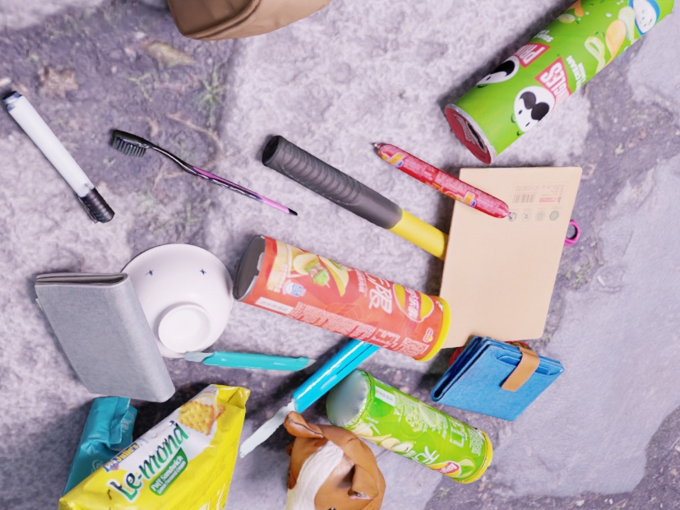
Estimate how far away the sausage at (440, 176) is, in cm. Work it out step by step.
Edges: (373, 146), (508, 215)
Actual span across the line of sight ≈ 14.9 cm
Apparent span = √((508 − 373)² + (215 − 146)²) = 152 px
Focal length ≈ 750 px
Distance = focal length × actual span ÷ apparent span = 750 × 14.9 ÷ 152 = 73.5 cm
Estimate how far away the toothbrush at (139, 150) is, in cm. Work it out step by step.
Edges: (109, 142), (293, 211)
Actual span across the line of sight ≈ 18.0 cm
Apparent span = √((293 − 109)² + (211 − 142)²) = 197 px
Distance = focal length × actual span ÷ apparent span = 750 × 18.0 ÷ 197 = 68.5 cm
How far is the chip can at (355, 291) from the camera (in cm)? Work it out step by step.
Edges: (238, 263), (446, 332)
Actual span across the line of sight ≈ 21.9 cm
Apparent span = √((446 − 238)² + (332 − 263)²) = 219 px
Distance = focal length × actual span ÷ apparent span = 750 × 21.9 ÷ 219 = 75.0 cm
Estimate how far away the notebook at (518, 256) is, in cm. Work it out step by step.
Edges: (524, 167), (495, 339)
Actual span across the line of sight ≈ 18.9 cm
Apparent span = √((524 − 495)² + (339 − 167)²) = 174 px
Distance = focal length × actual span ÷ apparent span = 750 × 18.9 ÷ 174 = 81.5 cm
